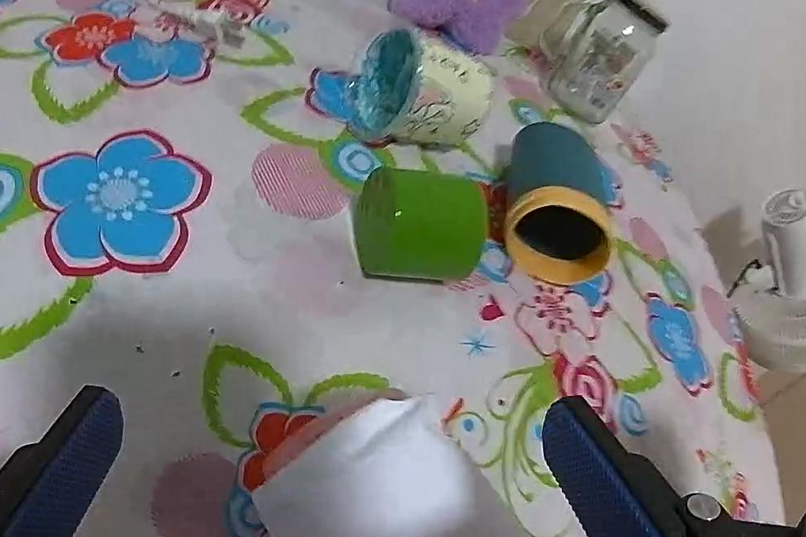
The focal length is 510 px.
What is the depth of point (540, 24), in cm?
53.6
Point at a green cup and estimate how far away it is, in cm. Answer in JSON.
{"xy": [418, 223], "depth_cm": 21.2}
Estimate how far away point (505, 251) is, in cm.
28.6
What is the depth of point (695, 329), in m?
0.32
